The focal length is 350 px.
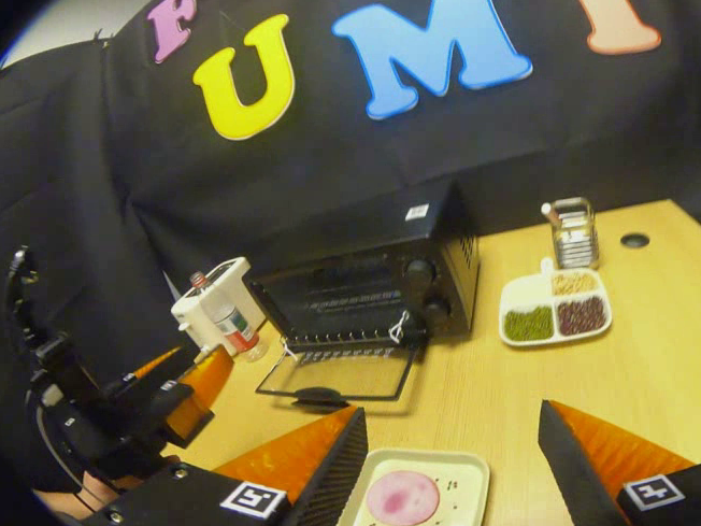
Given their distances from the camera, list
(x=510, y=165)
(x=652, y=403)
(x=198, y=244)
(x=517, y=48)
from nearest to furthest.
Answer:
(x=652, y=403) < (x=517, y=48) < (x=510, y=165) < (x=198, y=244)

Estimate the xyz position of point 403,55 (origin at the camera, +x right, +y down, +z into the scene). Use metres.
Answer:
(0.068, -0.437, 0.528)

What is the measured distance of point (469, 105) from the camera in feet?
1.77

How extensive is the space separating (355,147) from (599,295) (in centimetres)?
55.0

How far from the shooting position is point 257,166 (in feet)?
2.59

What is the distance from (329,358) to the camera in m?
0.50

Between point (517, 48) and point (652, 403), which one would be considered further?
point (517, 48)

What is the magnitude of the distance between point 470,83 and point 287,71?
385mm

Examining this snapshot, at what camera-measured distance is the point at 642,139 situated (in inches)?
16.89

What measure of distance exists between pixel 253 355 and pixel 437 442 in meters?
0.44

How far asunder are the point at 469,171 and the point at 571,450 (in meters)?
0.61

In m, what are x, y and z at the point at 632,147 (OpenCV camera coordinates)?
(0.508, -0.259, 0.448)

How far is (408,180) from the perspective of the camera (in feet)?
2.20

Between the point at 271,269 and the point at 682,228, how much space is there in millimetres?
741

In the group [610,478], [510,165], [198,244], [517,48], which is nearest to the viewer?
[610,478]

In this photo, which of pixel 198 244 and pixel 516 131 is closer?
pixel 516 131

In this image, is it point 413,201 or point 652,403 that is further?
point 413,201

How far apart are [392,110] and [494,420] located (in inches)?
23.87

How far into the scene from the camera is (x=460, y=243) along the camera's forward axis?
50.5 cm

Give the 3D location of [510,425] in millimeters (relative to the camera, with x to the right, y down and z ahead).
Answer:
(159, 201, 301)

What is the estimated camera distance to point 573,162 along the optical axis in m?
0.52

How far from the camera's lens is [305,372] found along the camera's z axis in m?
0.49

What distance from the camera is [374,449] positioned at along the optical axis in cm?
35.5
